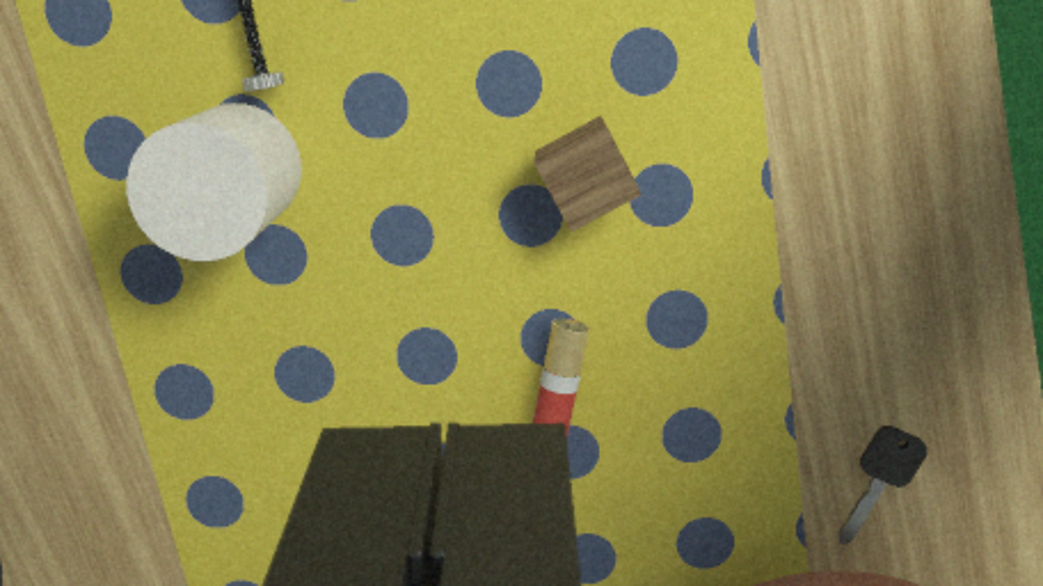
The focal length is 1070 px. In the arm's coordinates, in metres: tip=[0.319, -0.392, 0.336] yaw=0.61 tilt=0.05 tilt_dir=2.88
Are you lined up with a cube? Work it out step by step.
Cube: at (586, 172)
Spot straight below the gripper: (514, 155)
Error right in the image ≈ 0.025 m
Error up in the image ≈ -0.002 m
Image right, in the arm's axes = (cos(yaw), sin(yaw)) = (cos(0.61), sin(0.61)) = (0.820, 0.573)
Image up, in the arm's axes = (-sin(yaw), cos(yaw)) = (-0.573, 0.820)
Move = error right × image right + error up × image up = 0.025 × (0.820, 0.573) + (-0.002) × (-0.573, 0.820) = (0.022, 0.013) m
New position = tip + move = (0.319, -0.392) + (0.022, 0.013) = (0.341, -0.379) m
Length of the move = √(0.022² + 0.013²) = 0.026 m
Lined up (within 0.02 m)? 0.026 ≥ 0.02, so no
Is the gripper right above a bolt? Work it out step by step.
Bolt: at (255, 42)
Spot straight below the gripper: (514, 155)
Error right in the image ≈ -0.088 m
Error up in the image ≈ 0.041 m
Image right, in the arm's axes = (cos(yaw), sin(yaw)) = (cos(0.61), sin(0.61)) = (0.820, 0.573)
Image up, in the arm's axes = (-sin(yaw), cos(yaw)) = (-0.573, 0.820)
Move = error right × image right + error up × image up = -0.088 × (0.820, 0.573) + 0.041 × (-0.573, 0.820) = (-0.096, -0.017) m
New position = tip + move = (0.319, -0.392) + (-0.096, -0.017) = (0.223, -0.409) m
Length of the move = √((-0.096)² + (-0.017)²) = 0.097 m
Lined up (within 0.02 m)? 0.097 ≥ 0.02, so no
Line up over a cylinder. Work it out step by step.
Cylinder: at (213, 181)
Spot straight below the gripper: (514, 155)
Error right in the image ≈ -0.094 m
Error up in the image ≈ 0.001 m
Image right, in the arm's axes = (cos(yaw), sin(yaw)) = (cos(0.61), sin(0.61)) = (0.820, 0.573)
Image up, in the arm's axes = (-sin(yaw), cos(yaw)) = (-0.573, 0.820)
Move = error right × image right + error up × image up = -0.094 × (0.820, 0.573) + 0.001 × (-0.573, 0.820) = (-0.078, -0.053) m
New position = tip + move = (0.319, -0.392) + (-0.078, -0.053) = (0.241, -0.445) m
Length of the move = √((-0.078)² + (-0.053)²) = 0.094 m
Already lined up (within 0.02 m)? 0.094 ≥ 0.02, so no
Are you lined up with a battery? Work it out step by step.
Battery: at (561, 371)
Spot straight below the gripper: (514, 155)
Error right in the image ≈ 0.017 m
Error up in the image ≈ -0.079 m
Image right, in the arm's axes = (cos(yaw), sin(yaw)) = (cos(0.61), sin(0.61)) = (0.820, 0.573)
Image up, in the arm's axes = (-sin(yaw), cos(yaw)) = (-0.573, 0.820)
Move = error right × image right + error up × image up = 0.017 × (0.820, 0.573) + (-0.079) × (-0.573, 0.820) = (0.059, -0.055) m
New position = tip + move = (0.319, -0.392) + (0.059, -0.055) = (0.378, -0.447) m
Length of the move = √(0.059² + (-0.055)²) = 0.081 m
Lined up (within 0.02 m)? 0.081 ≥ 0.02, so no
